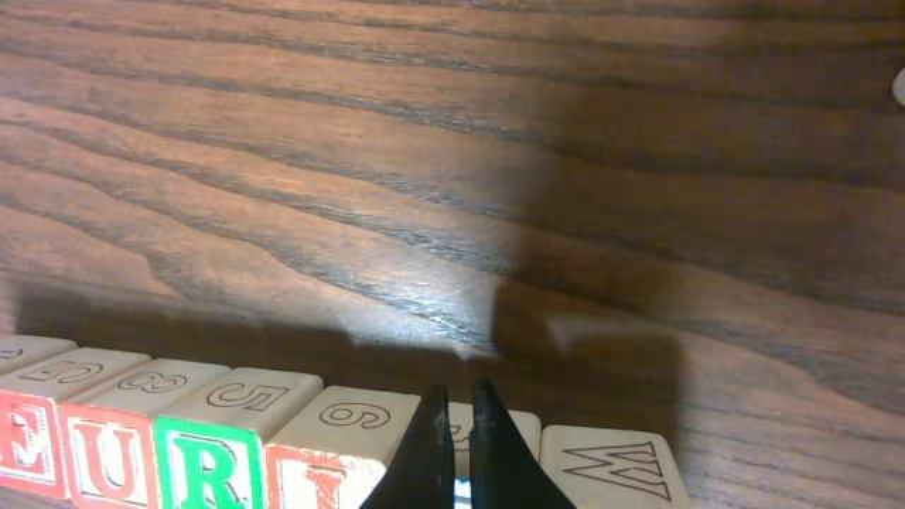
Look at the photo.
Question: How much does the wrist need to advance for the fingertips to be even with the cube near column 108, row 416? (Unit: inches)
Answer: About 0.5 inches

Question: Figure out whether the cube near column 108, row 416 lies left or right of the hand.
Answer: Left

